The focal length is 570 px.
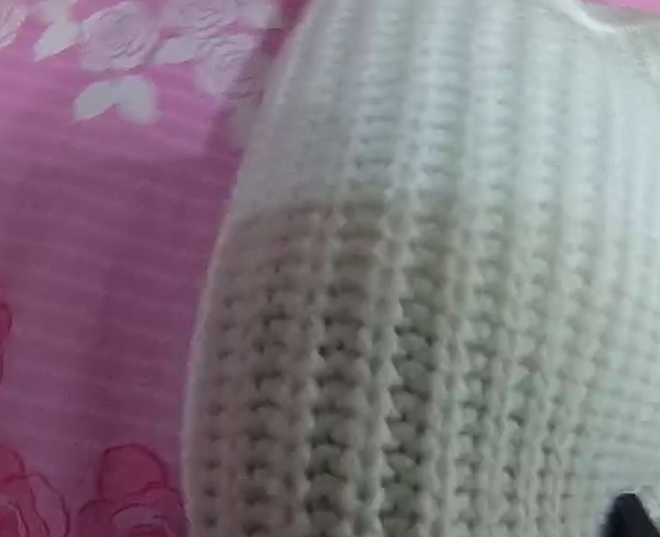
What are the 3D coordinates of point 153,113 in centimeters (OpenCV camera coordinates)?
(-4.5, -4.0, 13.6)

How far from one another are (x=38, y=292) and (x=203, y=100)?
2.46 inches

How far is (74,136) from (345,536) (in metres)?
0.110

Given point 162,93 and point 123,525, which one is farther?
point 162,93

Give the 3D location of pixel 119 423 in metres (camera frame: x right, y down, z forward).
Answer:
(-0.047, 0.032, 0.116)

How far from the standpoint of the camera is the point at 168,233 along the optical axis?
130 mm

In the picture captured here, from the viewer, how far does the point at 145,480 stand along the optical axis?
11.5 cm

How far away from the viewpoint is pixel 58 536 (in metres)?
0.104

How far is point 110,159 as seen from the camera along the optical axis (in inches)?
5.08

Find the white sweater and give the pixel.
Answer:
[521, 272]

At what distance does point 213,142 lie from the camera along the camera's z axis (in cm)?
14.0

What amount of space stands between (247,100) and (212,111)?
0.010 metres

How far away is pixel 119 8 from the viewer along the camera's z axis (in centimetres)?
13.8

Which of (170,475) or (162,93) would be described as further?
(162,93)

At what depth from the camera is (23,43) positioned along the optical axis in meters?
0.126

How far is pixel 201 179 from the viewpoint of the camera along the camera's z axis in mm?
136

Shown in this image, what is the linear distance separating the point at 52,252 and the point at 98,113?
36mm

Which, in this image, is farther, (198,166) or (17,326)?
(198,166)
